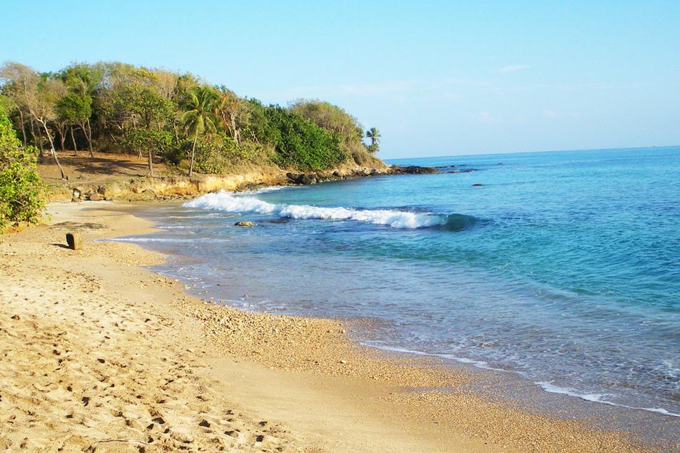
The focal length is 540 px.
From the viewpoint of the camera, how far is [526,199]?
124 feet

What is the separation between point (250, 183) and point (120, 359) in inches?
2086

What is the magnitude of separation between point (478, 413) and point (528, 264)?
1040cm

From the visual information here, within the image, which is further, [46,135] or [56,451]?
[46,135]

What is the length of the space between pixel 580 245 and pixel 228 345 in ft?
44.8

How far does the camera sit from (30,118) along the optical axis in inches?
1906

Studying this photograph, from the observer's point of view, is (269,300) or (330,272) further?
(330,272)

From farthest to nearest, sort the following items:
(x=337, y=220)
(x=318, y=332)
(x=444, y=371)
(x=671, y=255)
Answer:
(x=337, y=220) > (x=671, y=255) > (x=318, y=332) > (x=444, y=371)

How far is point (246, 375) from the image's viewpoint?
7.10 metres

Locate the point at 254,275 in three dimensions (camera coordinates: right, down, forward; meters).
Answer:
(-2.38, 1.36, 15.07)

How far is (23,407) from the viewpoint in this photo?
475cm

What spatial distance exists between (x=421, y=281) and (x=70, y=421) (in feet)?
34.1

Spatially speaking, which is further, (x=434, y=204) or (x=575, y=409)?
(x=434, y=204)

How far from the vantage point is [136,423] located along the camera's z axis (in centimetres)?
483

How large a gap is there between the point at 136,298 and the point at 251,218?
67.8ft

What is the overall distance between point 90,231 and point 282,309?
1549 cm

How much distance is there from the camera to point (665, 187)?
3934 centimetres

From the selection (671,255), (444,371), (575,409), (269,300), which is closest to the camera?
(575,409)

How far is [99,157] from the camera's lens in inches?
2114

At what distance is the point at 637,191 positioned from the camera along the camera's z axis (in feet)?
123

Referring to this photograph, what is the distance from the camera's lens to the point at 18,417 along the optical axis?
4.48 meters

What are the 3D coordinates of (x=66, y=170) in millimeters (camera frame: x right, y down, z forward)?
(-23416, -4785, 46895)

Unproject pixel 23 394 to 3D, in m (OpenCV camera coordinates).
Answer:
(-2.96, 1.58, 5.06)
